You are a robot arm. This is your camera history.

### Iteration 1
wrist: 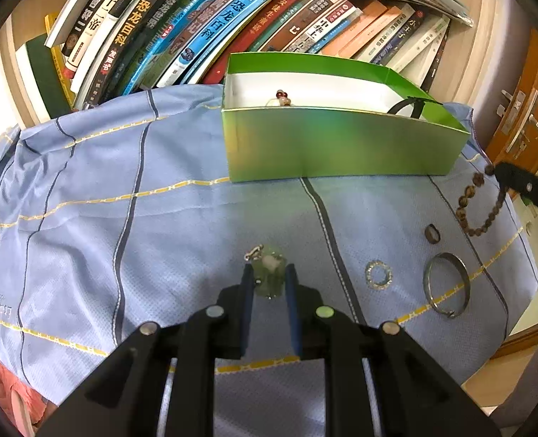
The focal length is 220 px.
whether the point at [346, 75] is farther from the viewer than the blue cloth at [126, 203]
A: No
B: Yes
B
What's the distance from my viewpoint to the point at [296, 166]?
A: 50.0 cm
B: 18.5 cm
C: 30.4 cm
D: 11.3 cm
B
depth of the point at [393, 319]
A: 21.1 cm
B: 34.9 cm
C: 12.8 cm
C
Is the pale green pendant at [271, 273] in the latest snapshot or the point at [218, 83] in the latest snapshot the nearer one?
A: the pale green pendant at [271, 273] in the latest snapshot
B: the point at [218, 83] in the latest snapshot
A
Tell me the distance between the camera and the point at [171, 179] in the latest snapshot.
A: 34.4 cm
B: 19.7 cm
B

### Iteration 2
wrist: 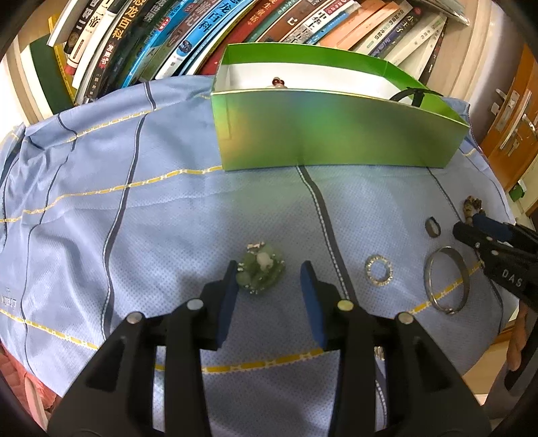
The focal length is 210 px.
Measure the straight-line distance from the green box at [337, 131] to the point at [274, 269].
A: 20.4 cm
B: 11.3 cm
B
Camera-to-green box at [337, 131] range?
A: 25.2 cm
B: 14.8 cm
B
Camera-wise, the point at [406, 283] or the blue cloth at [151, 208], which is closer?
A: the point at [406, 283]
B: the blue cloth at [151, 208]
A
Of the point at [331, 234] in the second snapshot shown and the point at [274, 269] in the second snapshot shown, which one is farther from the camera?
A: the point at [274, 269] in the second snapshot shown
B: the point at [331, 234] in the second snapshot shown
B
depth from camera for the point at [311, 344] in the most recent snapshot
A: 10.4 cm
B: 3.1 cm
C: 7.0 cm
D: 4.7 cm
A
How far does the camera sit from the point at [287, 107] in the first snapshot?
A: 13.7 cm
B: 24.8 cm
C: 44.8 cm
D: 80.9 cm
A
